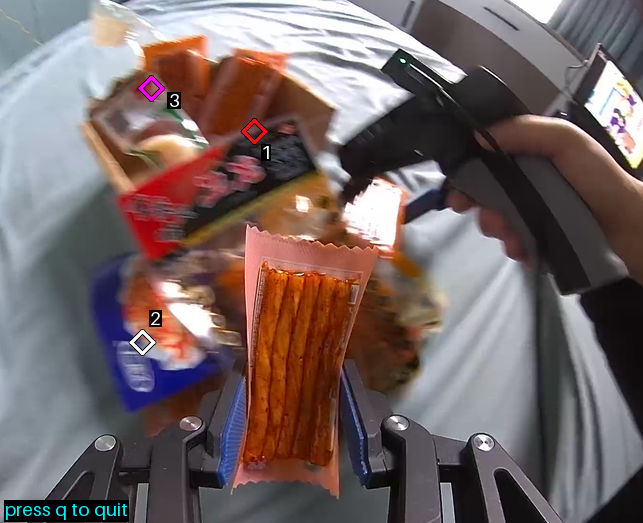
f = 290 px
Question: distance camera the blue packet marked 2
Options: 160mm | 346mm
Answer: 160mm

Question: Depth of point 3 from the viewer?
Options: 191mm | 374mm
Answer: 191mm

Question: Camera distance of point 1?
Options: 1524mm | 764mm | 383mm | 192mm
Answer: 192mm

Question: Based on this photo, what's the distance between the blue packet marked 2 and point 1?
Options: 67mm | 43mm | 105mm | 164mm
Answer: 164mm

